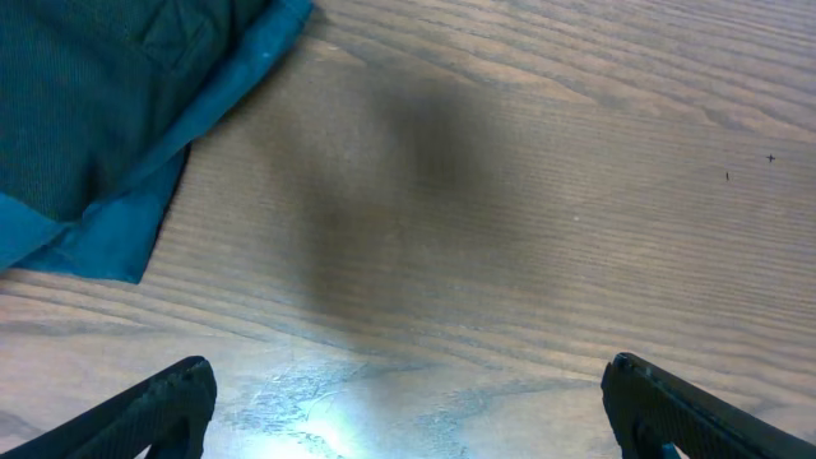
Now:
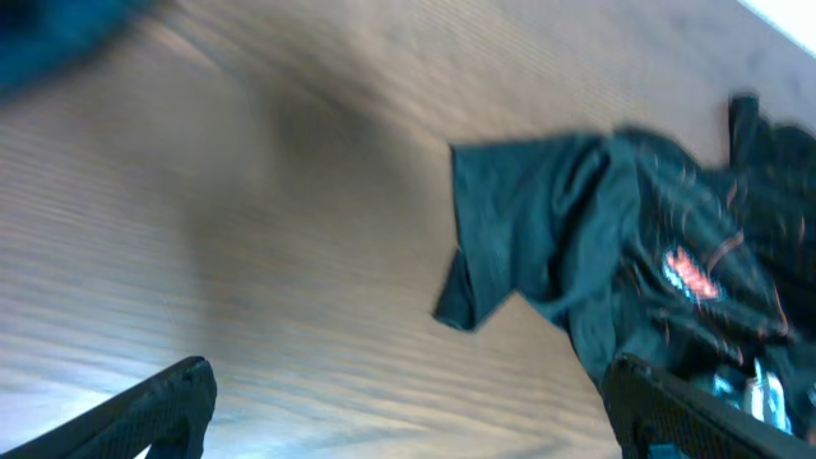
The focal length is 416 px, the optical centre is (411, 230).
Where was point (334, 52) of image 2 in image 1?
[461, 26]
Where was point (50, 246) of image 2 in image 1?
[262, 228]
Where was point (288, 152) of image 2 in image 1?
[433, 124]
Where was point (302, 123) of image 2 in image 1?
[441, 96]
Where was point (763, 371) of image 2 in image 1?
out of view
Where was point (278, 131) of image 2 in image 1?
[421, 108]
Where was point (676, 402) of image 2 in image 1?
on the gripper
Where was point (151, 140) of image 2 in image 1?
[321, 133]
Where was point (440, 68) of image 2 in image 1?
[567, 17]
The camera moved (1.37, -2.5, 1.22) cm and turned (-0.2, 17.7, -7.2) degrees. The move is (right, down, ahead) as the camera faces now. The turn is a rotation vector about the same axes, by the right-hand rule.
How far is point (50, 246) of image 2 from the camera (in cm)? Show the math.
Match in image 1: (262, 228)
Lens distortion: small
Corrected for the turn = (262, 228) rotated by (0.2, -17.7, 7.2) degrees = (95, 195)
Shift in y = 195 - 246 = -51 px
Pixels from centre = 195 - 230 = -35 px
Depth = (focal length · move down - pixels from centre · move ahead) / shift = (416 · (-2.5) - (-35) · 1.22) / (-51) = (-1040 - (-42.7)) / (-51) = -997.3 / (-51) = 19.6 cm
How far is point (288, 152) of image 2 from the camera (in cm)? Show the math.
Match in image 1: (433, 124)
Lens distortion: small
Corrected for the turn = (433, 124) rotated by (0.2, -17.7, 7.2) degrees = (316, 115)
Shift in y = 115 - 152 = -37 px
Pixels from centre = 115 - 230 = -115 px
Depth = (focal length · move down - pixels from centre · move ahead) / shift = (416 · (-2.5) - (-115) · 1.22) / (-37) = (-1040 - (-140.3)) / (-37) = -899.7 / (-37) = 24.3 cm
